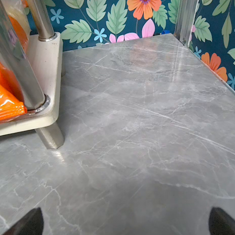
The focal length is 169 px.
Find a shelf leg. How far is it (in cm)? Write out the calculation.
Pixel: (51, 135)
Opposite edges: (42, 141), (60, 130)
Apparent span = sqrt((60 - 42)**2 + (141 - 130)**2) = 21 px
Physical span ~ 2.5 cm
Distance = focal length * physical span / apparent span = 169 * 2.5 / 21 = 20.1 cm
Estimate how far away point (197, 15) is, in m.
0.420
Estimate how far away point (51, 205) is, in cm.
17.5
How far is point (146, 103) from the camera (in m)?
0.266
